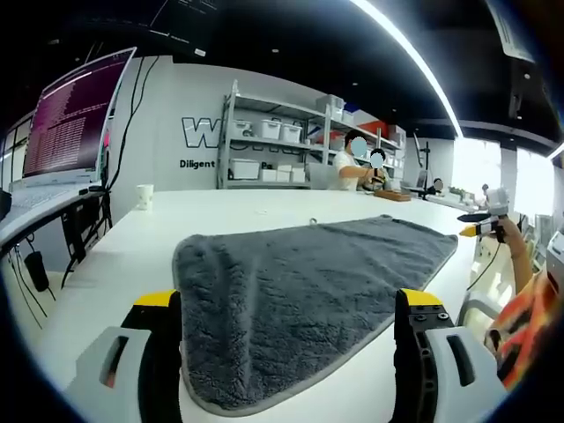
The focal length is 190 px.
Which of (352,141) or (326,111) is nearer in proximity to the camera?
(352,141)

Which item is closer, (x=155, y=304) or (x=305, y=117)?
(x=155, y=304)

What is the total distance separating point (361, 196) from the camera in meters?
1.311

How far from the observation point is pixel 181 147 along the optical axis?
2238 millimetres

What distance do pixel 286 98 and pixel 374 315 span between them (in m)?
3.422

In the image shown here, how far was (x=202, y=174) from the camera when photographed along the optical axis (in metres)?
2.497

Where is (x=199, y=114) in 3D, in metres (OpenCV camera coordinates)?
(-1.252, -1.415, 2.246)

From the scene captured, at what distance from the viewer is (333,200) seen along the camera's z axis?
985 mm

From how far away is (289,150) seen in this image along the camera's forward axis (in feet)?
10.321

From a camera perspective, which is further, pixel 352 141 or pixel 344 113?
pixel 344 113

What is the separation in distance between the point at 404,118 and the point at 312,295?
558.6cm

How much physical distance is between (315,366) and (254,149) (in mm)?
2971

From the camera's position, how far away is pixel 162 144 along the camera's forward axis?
2056 mm

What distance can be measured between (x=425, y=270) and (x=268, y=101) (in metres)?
2.509

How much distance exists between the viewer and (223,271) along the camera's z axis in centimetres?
23.5

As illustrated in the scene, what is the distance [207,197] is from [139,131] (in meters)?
2.144

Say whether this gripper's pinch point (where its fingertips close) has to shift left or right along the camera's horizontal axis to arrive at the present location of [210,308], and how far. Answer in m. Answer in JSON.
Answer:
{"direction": "left", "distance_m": 0.076}

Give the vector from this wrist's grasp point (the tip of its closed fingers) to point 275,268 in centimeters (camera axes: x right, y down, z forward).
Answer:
(-1.2, 3.3, 13.9)

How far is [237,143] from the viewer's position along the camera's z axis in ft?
8.703

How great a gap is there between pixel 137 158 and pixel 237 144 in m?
1.523

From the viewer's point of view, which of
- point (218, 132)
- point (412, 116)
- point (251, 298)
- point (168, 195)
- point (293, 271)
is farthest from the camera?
point (412, 116)

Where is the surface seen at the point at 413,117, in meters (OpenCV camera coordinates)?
(3.451, -2.519, 3.669)

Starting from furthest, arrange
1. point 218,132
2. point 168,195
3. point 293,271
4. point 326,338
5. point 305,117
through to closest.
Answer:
point 305,117 → point 218,132 → point 168,195 → point 293,271 → point 326,338

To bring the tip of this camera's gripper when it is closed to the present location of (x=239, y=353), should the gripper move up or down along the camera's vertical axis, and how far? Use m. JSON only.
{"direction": "down", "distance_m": 0.066}

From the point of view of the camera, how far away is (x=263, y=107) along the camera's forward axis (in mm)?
2393

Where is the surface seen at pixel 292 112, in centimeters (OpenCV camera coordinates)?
(10.3, -153.7, 261.6)

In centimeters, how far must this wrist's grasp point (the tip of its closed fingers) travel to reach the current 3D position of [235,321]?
7.8
